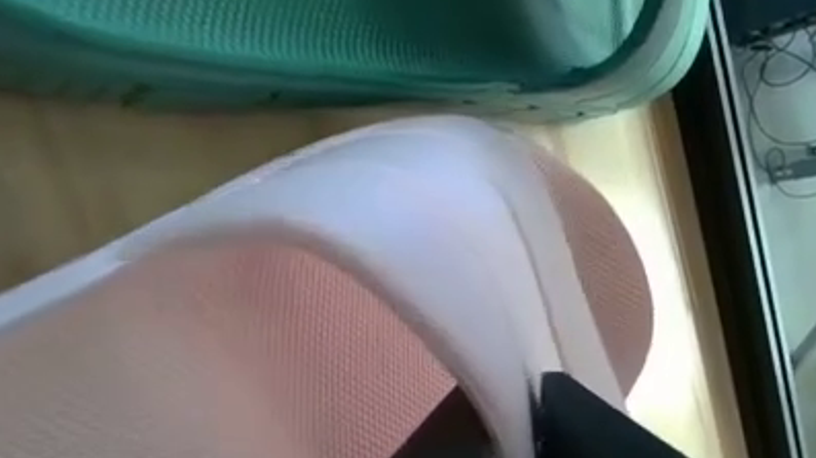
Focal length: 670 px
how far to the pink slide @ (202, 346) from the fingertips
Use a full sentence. The gap from the gripper tips to the pink slide @ (202, 346) is around 55 millimeters.
